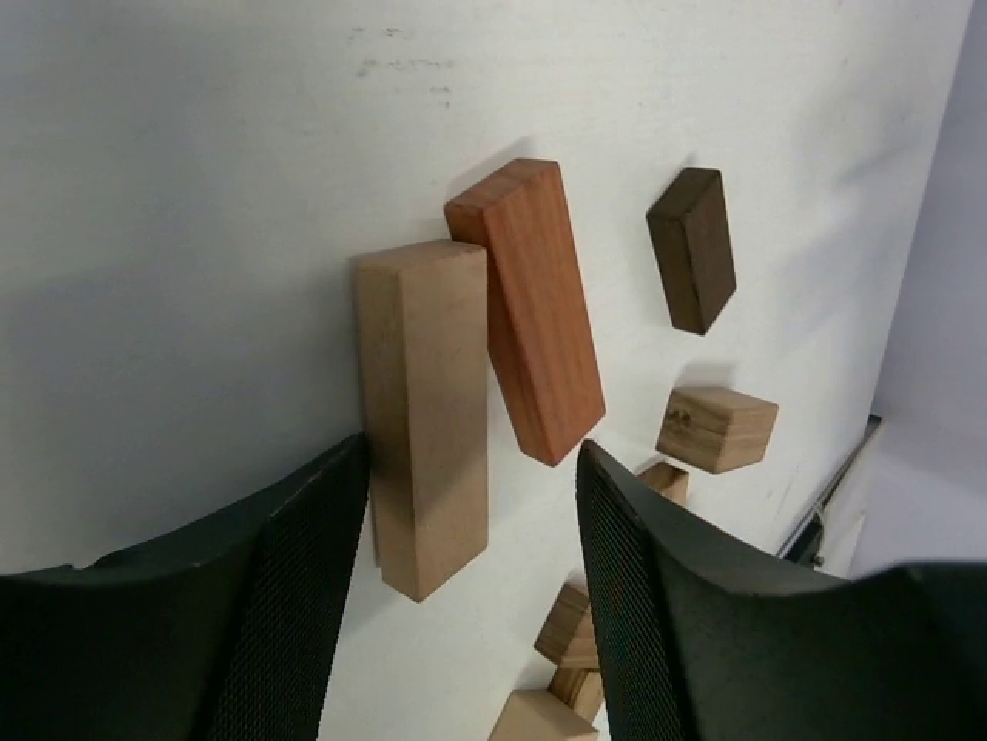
Tell me whether the tan bar near 418,403 or the reddish bar near 532,309 is closer to the end effector's fingertips.
A: the reddish bar B: the tan bar
-> B: the tan bar
